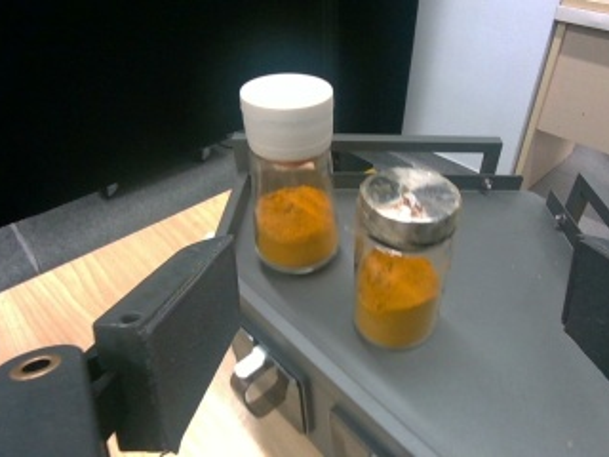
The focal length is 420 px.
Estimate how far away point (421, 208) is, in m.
0.216
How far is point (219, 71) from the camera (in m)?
1.518
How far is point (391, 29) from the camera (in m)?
1.595
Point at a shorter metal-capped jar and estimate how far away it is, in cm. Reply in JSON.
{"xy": [410, 202], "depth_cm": 21.9}
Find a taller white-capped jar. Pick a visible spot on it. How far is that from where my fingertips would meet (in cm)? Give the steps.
Where the fingertips would meet: pixel (399, 253), depth ≈ 11.2 cm
Taller white-capped jar: pixel (288, 99), depth ≈ 24.4 cm
Ahead = object depth - fingertip depth = 24.4 - 11.2 = 13.2 cm
Right of the fingertips ≈ -5.5 cm
Down from the fingertips ≈ -8.2 cm
Straight-line distance = √(ahead² + right² + down²) = √(13.2² + (-5.5)² + (-8.2)²) = 16.5 cm
